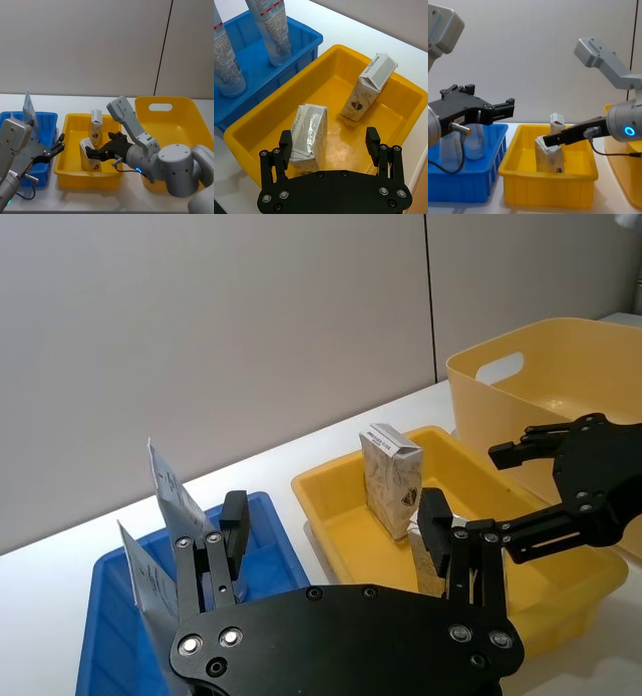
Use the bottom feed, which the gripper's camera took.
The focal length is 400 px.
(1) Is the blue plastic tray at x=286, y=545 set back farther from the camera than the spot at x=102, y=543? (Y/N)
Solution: N.
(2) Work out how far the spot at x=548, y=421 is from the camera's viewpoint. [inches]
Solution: Roughly 13.1 in.
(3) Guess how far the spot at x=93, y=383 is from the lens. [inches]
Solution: I'd estimate 18.2 in.
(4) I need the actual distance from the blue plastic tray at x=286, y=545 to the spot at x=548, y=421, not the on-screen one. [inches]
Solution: About 9.9 in.
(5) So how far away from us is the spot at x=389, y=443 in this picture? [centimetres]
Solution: 37.9 cm from the camera.
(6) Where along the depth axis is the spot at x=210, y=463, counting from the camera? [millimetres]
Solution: I'd say 583 mm.
